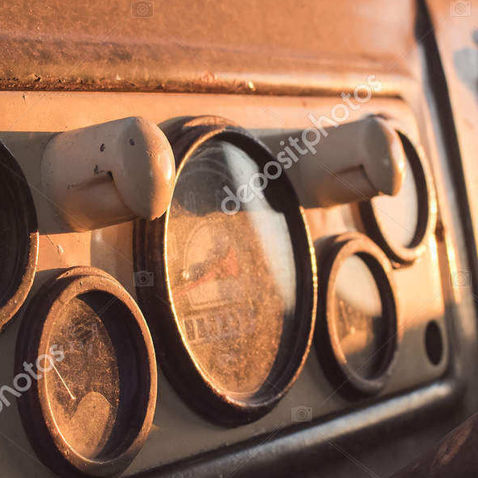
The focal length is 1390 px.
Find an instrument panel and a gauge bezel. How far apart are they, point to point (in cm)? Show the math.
Instrument panel: pixel (111, 291), depth ≈ 45.5 cm
Gauge bezel: pixel (166, 299), depth ≈ 47.3 cm
Offset in the image plane ≈ 1.7 cm
Depth offset = 47.3 - 45.5 = 1.8 cm
Straight-line distance = √(offset in the image plane² + depth offset²) = √(1.7² + 1.8²) = 2.5 cm
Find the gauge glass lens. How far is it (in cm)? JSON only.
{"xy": [230, 268], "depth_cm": 51.2}
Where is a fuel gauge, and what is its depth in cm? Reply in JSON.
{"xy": [87, 375], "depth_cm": 45.4}
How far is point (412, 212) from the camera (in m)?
0.617
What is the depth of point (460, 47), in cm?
68.8
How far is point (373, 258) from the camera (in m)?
0.570
